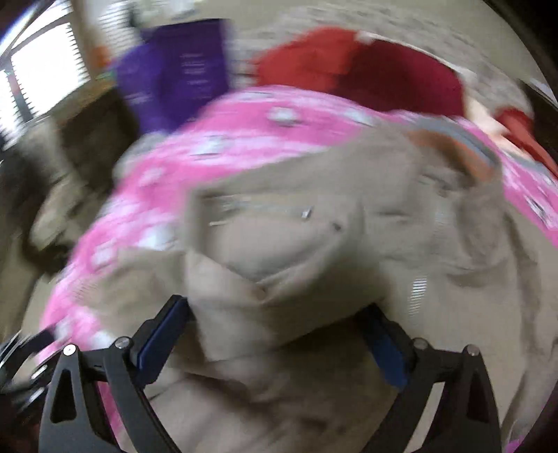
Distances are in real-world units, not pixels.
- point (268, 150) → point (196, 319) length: 7.0 in
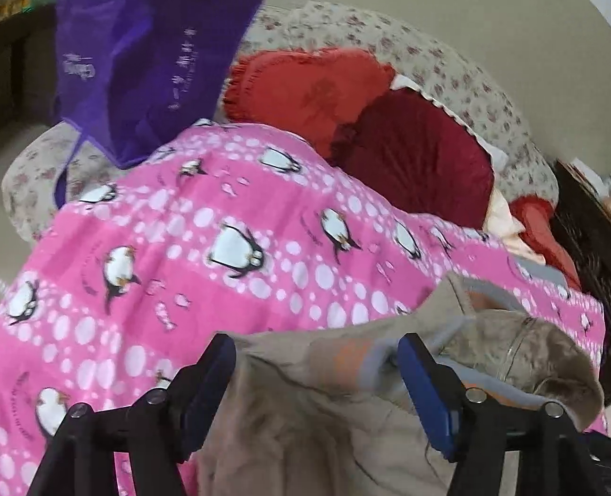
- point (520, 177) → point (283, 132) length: 32.7 in
